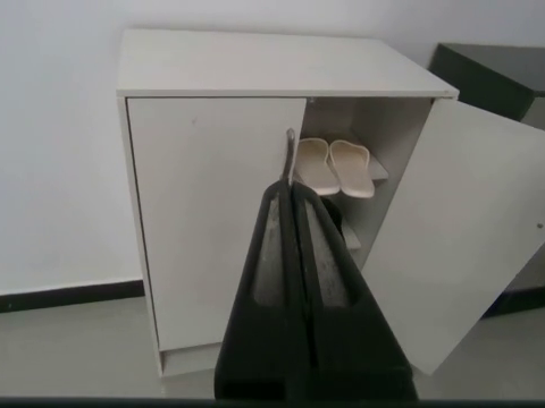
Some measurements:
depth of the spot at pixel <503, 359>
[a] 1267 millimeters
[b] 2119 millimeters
a
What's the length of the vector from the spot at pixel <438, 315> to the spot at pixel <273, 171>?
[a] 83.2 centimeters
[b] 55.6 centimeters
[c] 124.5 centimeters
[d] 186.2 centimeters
b
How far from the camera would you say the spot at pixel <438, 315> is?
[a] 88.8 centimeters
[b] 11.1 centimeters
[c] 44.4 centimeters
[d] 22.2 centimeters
a
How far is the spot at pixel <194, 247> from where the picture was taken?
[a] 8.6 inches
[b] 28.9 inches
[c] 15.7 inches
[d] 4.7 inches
b
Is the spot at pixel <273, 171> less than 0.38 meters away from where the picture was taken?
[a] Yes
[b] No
b
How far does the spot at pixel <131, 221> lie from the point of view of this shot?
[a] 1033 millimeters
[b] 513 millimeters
a
